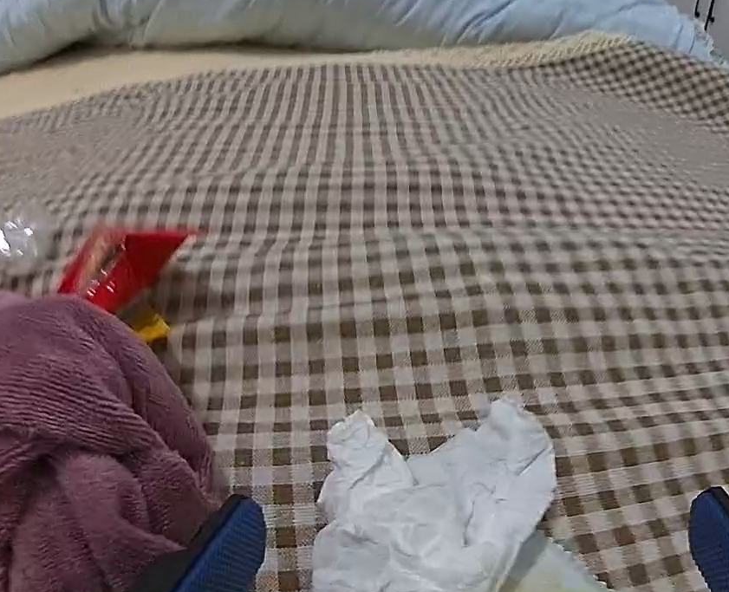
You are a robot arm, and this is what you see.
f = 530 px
In this image, the depth of pixel (178,210) is roughly twenty-nine centimetres.
The z-distance from the camera to pixel (95,99) is fifty-three centimetres.
Pixel (268,325) appears at a camera distance of twenty-one centimetres.
From the camera's viewpoint, the closer of pixel (291,414) and pixel (686,3) is pixel (291,414).
Pixel (381,102) has a depth from the camera of forty-four centimetres.
Between pixel (291,414) and pixel (268,325), the distance is five centimetres.
